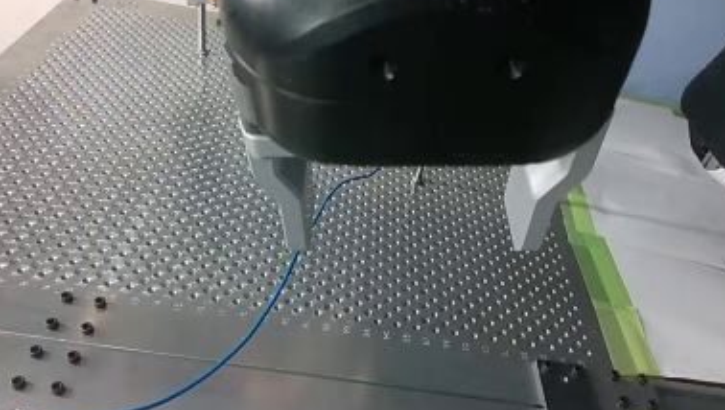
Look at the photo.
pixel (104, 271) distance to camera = 56.4 cm
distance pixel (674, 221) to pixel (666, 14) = 67.3 cm
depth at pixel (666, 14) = 128.0 cm
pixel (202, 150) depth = 73.7 cm
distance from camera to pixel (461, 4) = 7.8 cm
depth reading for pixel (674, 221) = 82.2 cm
